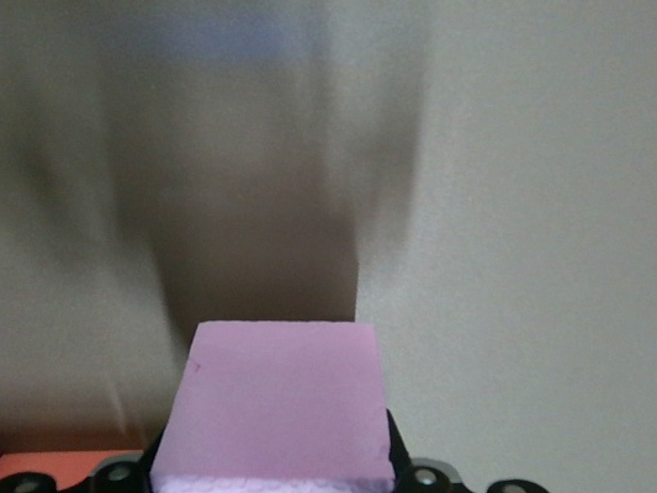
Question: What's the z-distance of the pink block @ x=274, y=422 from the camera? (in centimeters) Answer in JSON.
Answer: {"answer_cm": 12}

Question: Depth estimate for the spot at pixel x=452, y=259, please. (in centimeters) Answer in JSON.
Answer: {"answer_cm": 18}

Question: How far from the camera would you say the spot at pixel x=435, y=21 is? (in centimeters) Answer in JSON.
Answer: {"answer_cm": 15}

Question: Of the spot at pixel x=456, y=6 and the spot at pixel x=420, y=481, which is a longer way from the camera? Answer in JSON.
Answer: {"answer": "spot at pixel x=456, y=6"}

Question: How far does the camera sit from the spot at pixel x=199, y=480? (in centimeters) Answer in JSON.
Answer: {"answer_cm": 11}

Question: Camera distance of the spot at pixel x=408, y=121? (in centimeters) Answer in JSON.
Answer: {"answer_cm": 16}

